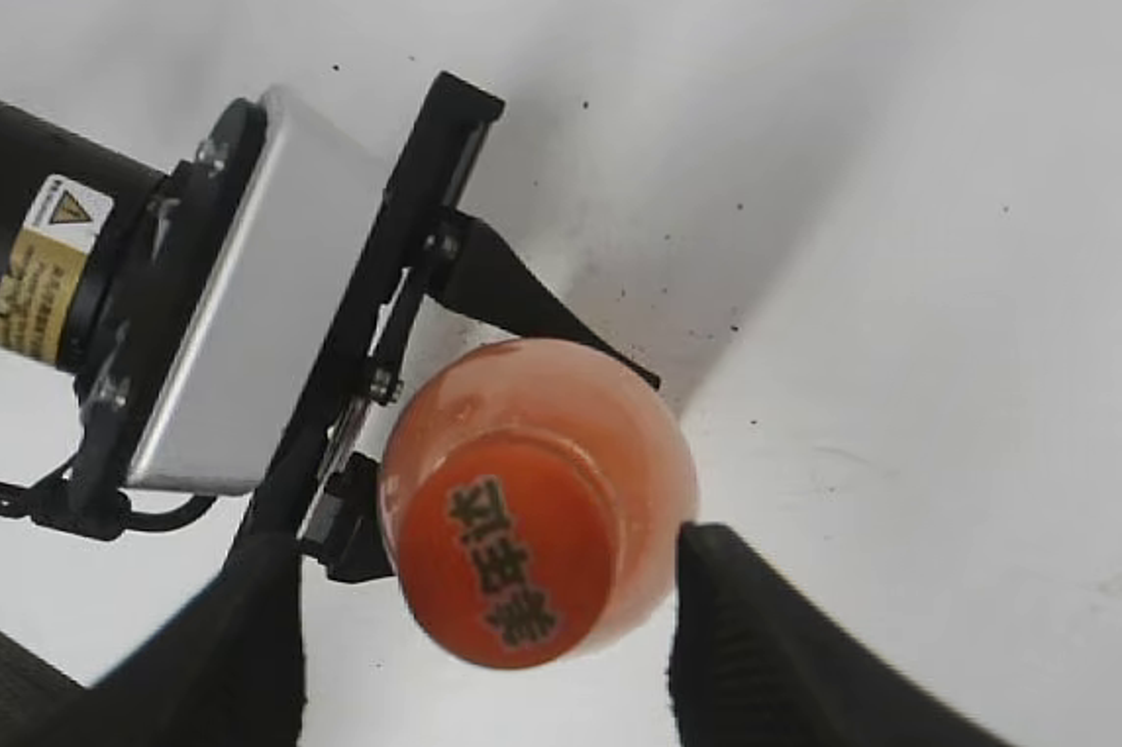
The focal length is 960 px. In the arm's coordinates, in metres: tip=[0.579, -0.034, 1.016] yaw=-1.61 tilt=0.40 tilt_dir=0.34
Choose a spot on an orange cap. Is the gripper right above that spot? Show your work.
Orange cap: pixel (509, 528)
Spot straight below the gripper: (490, 604)
Error right in the image ≈ 0.003 m
Error up in the image ≈ 0.010 m
Image right, in the arm's axes = (cos(yaw), sin(yaw)) = (cos(-1.61), sin(-1.61)) = (-0.039, -0.999)
Image up, in the arm's axes = (-sin(yaw), cos(yaw)) = (0.999, -0.039)
Move = error right × image right + error up × image up = 0.003 × (-0.039, -0.999) + 0.010 × (0.999, -0.039) = (0.010, -0.003) m
Target = tip + move = (0.579, -0.034) + (0.010, -0.003) = (0.589, -0.037) m
Length of the move = √(0.010² + (-0.003)²) = 0.010 m
Lined up (within 0.02 m)? 0.010 < 0.02, so yes
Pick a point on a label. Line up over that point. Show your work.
Label: pixel (65, 222)
Spot straight below the gripper: (490, 604)
Error right in the image ≈ -0.106 m
Error up in the image ≈ 0.061 m
Image right, in the arm's axes = (cos(yaw), sin(yaw)) = (cos(-1.61), sin(-1.61)) = (-0.039, -0.999)
Image up, in the arm's axes = (-sin(yaw), cos(yaw)) = (0.999, -0.039)
Move = error right × image right + error up × image up = -0.106 × (-0.039, -0.999) + 0.061 × (0.999, -0.039) = (0.065, 0.104) m
Target = tip + move = (0.579, -0.034) + (0.065, 0.104) = (0.644, 0.070) m
Length of the move = √(0.065² + 0.104²) = 0.123 m
Lined up before moving (within 0.02 m)? 0.123 ≥ 0.02, so no
